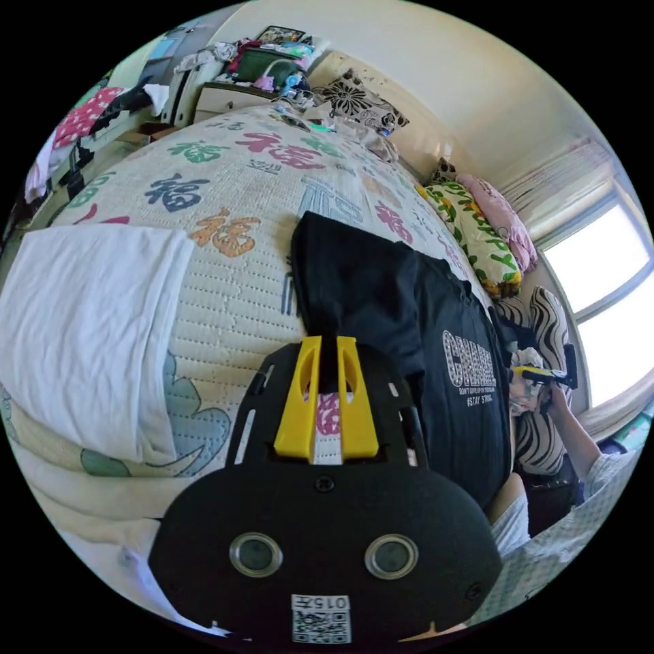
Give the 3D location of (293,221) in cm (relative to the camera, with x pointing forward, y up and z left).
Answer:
(24.0, 15.8, 5.1)

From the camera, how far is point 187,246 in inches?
5.46

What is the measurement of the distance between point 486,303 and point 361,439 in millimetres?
1179

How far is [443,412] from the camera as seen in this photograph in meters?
0.279

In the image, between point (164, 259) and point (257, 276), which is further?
point (257, 276)

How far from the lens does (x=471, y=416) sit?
33.1cm

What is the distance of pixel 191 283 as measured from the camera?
0.147 m

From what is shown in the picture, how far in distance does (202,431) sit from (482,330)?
30.01 inches

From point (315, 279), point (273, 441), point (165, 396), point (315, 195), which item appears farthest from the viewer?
point (315, 195)

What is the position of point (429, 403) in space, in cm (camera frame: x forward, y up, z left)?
(26.7, -11.1, -15.8)

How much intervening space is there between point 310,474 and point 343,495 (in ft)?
0.039

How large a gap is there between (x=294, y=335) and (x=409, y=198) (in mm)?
931

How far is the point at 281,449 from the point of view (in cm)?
6.0

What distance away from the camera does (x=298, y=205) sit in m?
0.260

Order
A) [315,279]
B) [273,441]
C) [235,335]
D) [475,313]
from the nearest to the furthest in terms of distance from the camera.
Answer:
[273,441] < [235,335] < [315,279] < [475,313]

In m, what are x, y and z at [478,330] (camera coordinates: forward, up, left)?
(0.508, 0.011, -0.480)

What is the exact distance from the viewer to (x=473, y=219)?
0.990 m

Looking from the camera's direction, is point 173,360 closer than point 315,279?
Yes

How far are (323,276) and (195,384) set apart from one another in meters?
0.172

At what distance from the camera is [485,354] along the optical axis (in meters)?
0.490

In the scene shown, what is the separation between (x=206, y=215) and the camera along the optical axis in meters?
0.176

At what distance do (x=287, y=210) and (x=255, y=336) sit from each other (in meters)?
0.199
